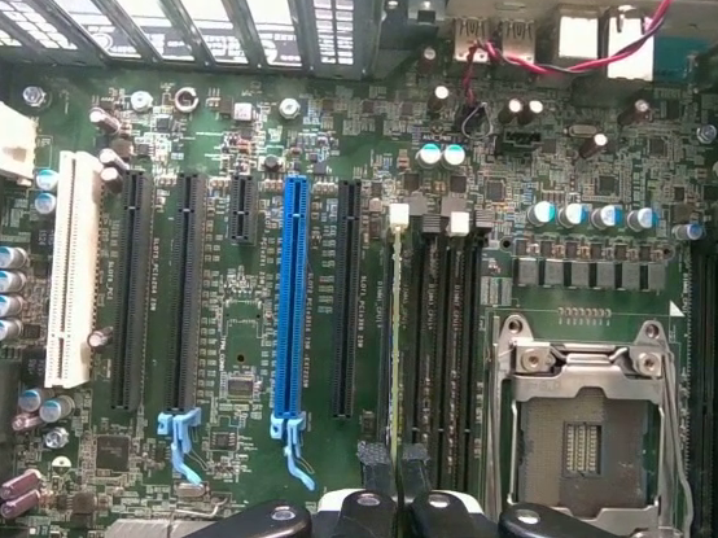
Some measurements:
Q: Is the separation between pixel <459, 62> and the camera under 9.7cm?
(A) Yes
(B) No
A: B
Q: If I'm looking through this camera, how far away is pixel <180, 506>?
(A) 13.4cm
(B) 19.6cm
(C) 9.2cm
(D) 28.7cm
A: B
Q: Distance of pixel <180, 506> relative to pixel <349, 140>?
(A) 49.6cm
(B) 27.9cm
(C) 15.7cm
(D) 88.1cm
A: C
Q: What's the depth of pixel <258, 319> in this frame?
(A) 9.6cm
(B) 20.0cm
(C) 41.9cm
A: B
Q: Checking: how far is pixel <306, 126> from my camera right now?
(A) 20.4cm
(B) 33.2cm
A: A
